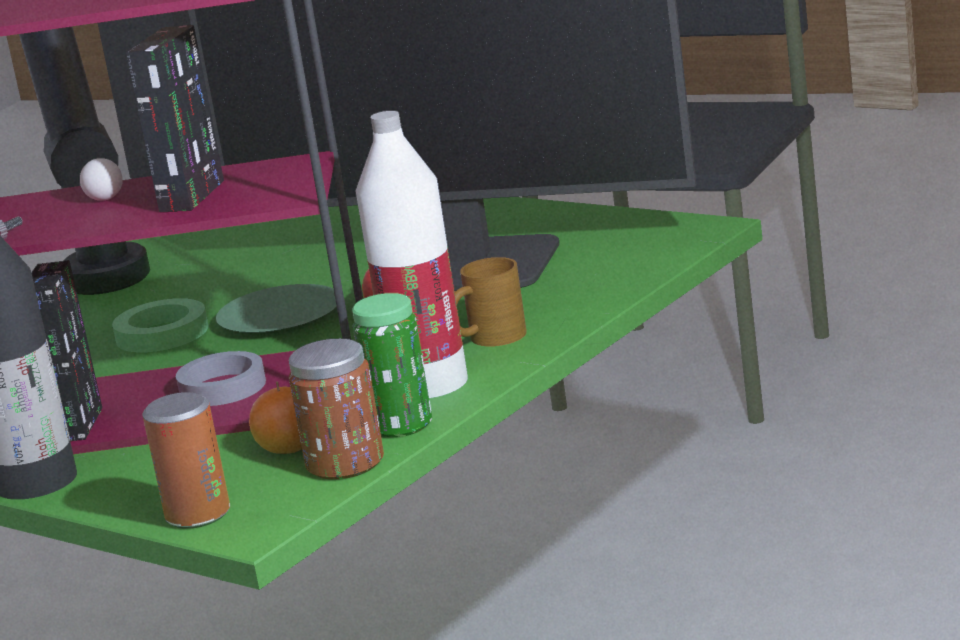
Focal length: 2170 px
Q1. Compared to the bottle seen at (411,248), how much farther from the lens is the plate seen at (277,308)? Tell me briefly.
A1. 0.38 m.

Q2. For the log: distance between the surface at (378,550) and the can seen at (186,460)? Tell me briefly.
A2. Roughly 1.45 m.

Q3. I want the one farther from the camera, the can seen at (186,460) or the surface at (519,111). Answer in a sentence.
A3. The more distant is the surface at (519,111).

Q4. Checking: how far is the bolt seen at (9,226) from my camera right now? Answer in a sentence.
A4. The bolt seen at (9,226) sits about 2.32 m away.

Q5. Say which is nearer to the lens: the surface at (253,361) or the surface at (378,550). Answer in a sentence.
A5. That would be the surface at (253,361).

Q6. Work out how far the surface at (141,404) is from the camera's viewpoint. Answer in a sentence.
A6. It's 2.45 m away.

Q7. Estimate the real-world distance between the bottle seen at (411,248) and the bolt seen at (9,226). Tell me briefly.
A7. Around 0.43 m, point to point.

